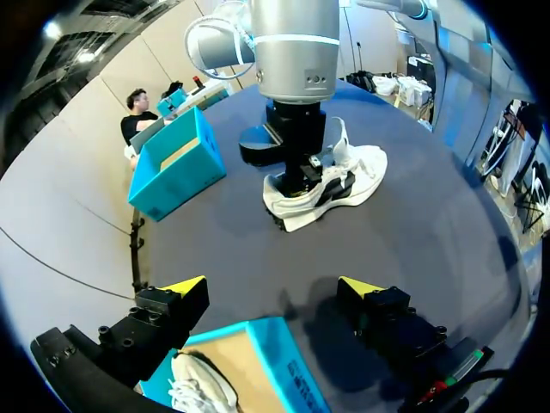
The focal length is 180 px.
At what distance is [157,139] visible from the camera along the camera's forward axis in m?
0.642

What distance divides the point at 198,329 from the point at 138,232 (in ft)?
6.936

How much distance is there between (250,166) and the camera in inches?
20.14

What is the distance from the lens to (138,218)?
194.7 cm

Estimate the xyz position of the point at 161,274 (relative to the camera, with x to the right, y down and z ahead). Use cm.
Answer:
(-31.6, 18.2, 42.5)

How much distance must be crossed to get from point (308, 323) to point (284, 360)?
3.98 inches

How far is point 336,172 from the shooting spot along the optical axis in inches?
11.64

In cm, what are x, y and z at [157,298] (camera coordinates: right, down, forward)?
(-5.4, 4.1, 6.6)

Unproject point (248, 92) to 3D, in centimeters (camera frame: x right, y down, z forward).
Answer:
(-13.2, -64.3, 83.1)

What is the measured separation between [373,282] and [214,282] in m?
0.329

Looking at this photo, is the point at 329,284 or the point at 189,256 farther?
the point at 189,256

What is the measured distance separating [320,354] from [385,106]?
2.446 feet

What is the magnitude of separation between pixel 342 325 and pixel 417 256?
19.4 cm

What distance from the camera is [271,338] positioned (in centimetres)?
20.3

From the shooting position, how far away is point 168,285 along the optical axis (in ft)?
1.321

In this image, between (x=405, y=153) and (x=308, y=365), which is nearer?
(x=308, y=365)

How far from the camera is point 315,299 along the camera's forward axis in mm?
295

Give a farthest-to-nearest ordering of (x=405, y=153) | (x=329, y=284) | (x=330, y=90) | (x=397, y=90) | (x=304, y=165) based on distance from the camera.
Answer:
(x=397, y=90) > (x=405, y=153) > (x=329, y=284) > (x=304, y=165) > (x=330, y=90)

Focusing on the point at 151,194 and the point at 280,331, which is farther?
the point at 151,194

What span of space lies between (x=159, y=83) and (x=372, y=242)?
2.719m

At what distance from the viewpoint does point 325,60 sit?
132 millimetres

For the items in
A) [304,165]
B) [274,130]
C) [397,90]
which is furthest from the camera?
[397,90]

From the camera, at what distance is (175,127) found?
64.6 cm
